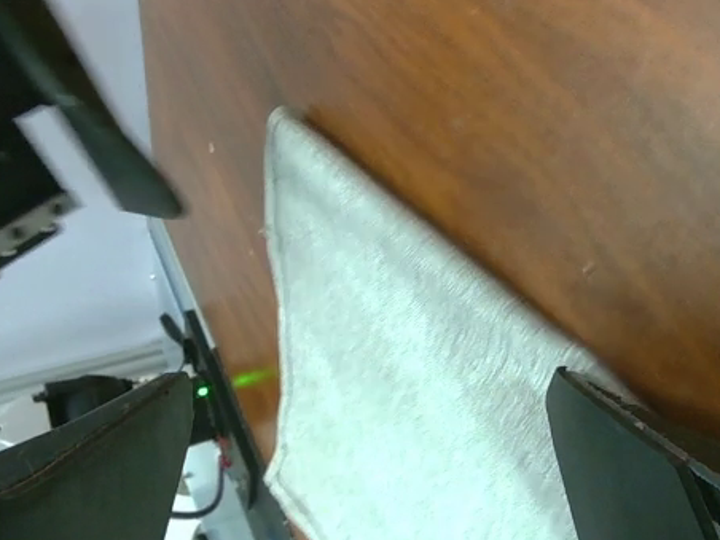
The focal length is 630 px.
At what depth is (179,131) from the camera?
52.9cm

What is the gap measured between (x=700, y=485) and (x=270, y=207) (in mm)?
274

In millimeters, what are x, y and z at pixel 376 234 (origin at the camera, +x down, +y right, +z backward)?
(-13, 6, -234)

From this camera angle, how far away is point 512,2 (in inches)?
5.88

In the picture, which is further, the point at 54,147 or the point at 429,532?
the point at 54,147

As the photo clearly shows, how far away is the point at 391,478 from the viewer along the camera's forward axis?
0.269 metres

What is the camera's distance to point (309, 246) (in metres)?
0.300

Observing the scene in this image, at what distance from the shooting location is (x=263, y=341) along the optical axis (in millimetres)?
423

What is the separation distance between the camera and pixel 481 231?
17.8cm

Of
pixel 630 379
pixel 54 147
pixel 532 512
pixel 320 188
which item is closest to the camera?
pixel 630 379

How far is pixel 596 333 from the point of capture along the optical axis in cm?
14.5

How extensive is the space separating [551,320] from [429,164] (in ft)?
0.211

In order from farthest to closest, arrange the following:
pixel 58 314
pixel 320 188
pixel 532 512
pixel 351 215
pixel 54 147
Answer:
pixel 58 314 → pixel 54 147 → pixel 320 188 → pixel 351 215 → pixel 532 512

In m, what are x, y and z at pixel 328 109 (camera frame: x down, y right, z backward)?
(-0.064, -0.012, -0.254)

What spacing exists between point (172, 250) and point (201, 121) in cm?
26.4

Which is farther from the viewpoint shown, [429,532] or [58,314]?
[58,314]

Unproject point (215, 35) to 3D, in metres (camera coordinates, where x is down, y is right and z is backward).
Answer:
(-0.136, -0.084, -0.374)

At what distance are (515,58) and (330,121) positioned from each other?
115mm

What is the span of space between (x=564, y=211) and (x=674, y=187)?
0.031 meters

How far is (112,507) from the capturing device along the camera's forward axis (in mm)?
103

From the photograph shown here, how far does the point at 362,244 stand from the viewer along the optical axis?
24.8cm

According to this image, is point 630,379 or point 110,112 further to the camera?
point 110,112

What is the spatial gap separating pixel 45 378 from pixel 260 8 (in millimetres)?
722
